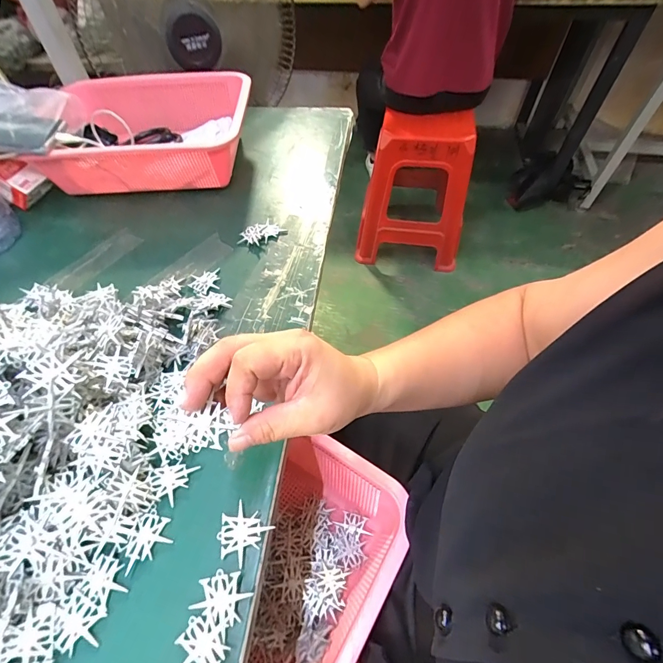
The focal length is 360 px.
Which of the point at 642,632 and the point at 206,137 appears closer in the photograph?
the point at 642,632

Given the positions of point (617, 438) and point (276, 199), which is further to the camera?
point (276, 199)

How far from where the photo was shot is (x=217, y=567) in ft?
0.82

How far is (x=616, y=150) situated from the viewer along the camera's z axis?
64.24 inches

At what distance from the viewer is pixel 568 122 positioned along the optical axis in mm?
2111

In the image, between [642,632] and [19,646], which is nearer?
[642,632]

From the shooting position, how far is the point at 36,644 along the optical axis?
223 mm

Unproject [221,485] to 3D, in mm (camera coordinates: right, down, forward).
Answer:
(-88, 123, 286)

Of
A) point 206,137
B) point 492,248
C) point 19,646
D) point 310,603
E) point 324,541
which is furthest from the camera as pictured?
point 492,248

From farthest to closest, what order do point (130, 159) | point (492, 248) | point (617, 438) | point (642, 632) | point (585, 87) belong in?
point (585, 87) → point (492, 248) → point (130, 159) → point (617, 438) → point (642, 632)

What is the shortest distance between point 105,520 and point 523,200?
1.85 meters

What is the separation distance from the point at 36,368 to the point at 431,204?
5.527ft

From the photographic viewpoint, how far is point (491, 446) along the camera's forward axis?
8.54 inches

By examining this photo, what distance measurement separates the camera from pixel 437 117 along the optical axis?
1180 millimetres

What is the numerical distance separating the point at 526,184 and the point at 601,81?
0.51 metres

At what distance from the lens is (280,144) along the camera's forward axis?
581 millimetres

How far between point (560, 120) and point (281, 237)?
7.681 ft

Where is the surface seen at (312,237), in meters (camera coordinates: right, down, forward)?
(-0.025, -0.119, 0.458)

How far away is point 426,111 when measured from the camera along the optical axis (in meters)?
1.18

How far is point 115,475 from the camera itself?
26.4 centimetres

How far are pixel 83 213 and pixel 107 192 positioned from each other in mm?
44

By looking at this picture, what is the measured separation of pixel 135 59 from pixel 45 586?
5.759 ft

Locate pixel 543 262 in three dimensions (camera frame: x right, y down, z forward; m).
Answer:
(0.850, -0.275, 1.491)
